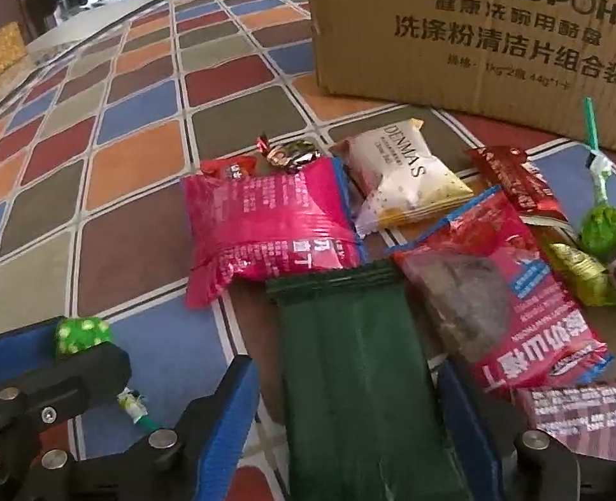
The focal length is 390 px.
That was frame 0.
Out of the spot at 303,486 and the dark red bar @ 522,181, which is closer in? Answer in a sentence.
The nearer one is the spot at 303,486.
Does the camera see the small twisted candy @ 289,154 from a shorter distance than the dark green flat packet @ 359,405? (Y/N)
N
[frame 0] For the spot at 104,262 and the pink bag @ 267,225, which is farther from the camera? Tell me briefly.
The spot at 104,262, by depth.
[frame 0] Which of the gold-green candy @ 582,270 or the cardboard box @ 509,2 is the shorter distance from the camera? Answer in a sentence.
It's the gold-green candy.
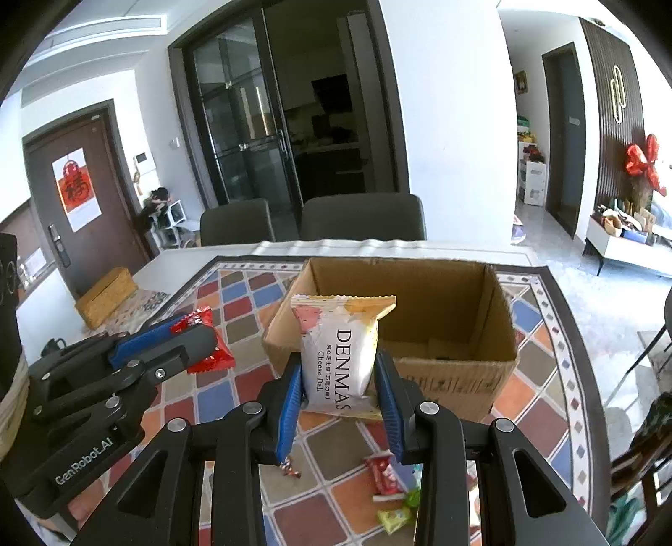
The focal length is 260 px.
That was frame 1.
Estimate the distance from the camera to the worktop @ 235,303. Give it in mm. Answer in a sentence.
I'd estimate 563 millimeters.
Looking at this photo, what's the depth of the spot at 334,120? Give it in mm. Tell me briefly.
Roughly 2337 millimeters from the viewpoint.
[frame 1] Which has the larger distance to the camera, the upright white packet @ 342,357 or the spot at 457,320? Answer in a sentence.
The spot at 457,320 lies farther out.
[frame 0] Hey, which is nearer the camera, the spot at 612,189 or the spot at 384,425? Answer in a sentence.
The spot at 384,425 is closer to the camera.
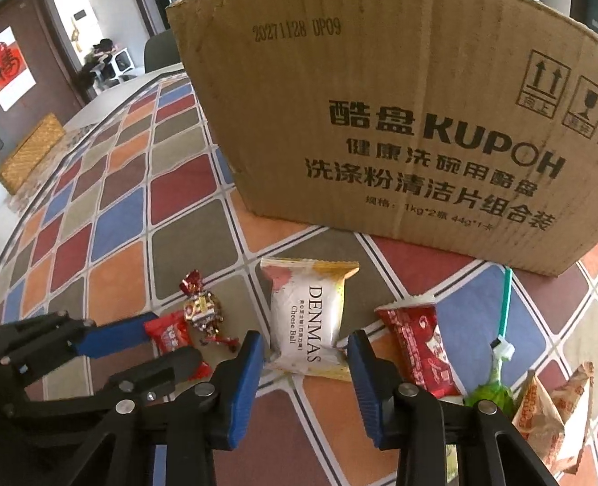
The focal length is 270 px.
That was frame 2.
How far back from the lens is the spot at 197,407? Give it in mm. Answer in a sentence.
The depth is 63 millimeters.
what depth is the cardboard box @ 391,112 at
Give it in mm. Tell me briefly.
Roughly 92 millimeters.
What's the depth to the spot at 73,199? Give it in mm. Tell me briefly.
Around 286 millimeters.
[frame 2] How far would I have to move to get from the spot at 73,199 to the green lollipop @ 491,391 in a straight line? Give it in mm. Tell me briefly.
roughly 469 millimeters
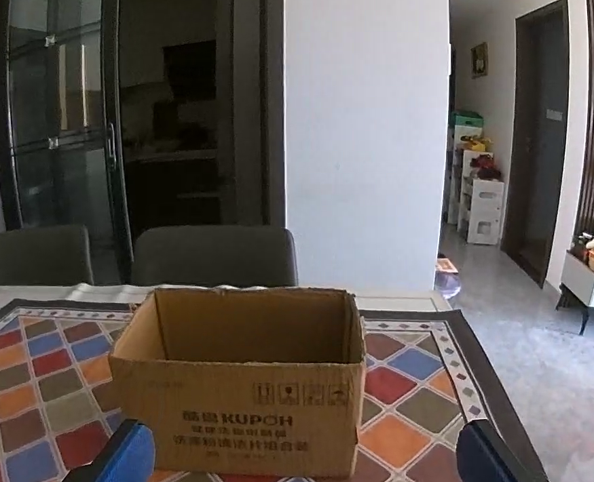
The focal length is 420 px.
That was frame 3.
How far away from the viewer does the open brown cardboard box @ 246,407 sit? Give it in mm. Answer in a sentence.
The camera is 344 millimeters from the open brown cardboard box @ 246,407.
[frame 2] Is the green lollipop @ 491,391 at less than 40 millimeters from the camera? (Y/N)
N
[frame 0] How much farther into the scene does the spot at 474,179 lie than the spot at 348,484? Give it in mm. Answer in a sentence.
I'd say 83 millimeters.
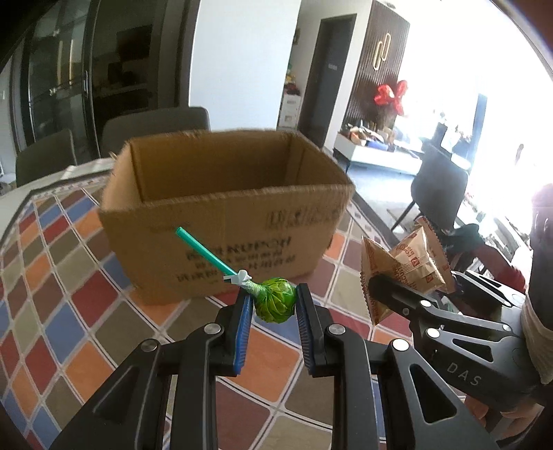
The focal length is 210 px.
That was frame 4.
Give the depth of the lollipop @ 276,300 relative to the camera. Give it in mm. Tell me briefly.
About 102 millimeters from the camera.
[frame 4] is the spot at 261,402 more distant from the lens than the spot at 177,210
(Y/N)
Y
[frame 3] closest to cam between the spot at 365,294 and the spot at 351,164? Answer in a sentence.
That's the spot at 365,294.
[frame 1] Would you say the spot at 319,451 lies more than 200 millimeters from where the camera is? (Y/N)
Y
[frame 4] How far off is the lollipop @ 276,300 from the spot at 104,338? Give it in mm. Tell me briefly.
Around 234 millimeters.
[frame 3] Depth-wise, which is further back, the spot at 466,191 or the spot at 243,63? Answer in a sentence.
The spot at 466,191 lies farther out.
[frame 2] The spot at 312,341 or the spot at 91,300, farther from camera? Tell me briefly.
The spot at 91,300, by depth.
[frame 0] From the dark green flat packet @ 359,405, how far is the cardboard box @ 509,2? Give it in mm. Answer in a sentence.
They're about 193 millimeters apart.
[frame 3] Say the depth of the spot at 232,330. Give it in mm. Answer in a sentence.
It's roughly 482 millimeters from the lens.
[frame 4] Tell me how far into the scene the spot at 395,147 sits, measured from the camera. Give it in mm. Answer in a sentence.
I'd estimate 2315 millimeters.
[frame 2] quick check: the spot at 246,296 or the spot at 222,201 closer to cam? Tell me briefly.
Closer: the spot at 246,296
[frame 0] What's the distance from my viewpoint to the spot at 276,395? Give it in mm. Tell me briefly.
Maybe 125 millimeters.
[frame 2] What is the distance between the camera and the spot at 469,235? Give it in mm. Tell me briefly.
Maybe 132 millimeters.
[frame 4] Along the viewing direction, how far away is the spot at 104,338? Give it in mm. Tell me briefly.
Maybe 171 millimeters.
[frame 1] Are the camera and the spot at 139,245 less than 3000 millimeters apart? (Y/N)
Y
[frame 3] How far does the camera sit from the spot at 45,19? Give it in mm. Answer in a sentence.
That's 1518 millimeters.
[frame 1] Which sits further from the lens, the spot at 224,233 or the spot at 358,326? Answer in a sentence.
The more distant is the spot at 224,233.
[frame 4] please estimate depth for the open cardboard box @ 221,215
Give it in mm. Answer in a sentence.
The depth is 158 millimeters.
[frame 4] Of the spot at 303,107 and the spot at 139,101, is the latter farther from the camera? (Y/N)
N
